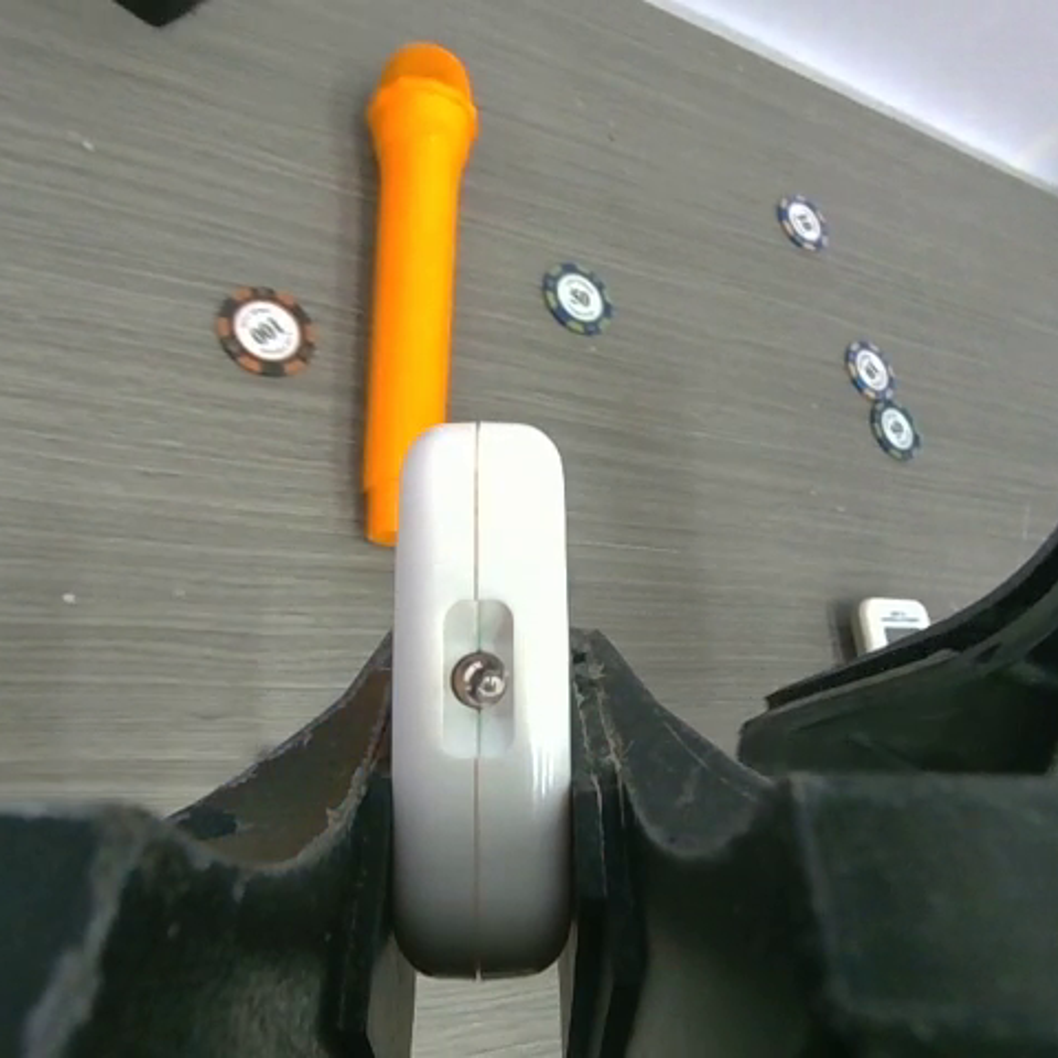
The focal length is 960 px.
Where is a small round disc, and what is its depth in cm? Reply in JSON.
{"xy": [265, 329], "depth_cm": 39.0}
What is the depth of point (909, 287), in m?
0.65
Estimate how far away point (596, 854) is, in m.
0.09
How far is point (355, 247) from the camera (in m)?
0.43
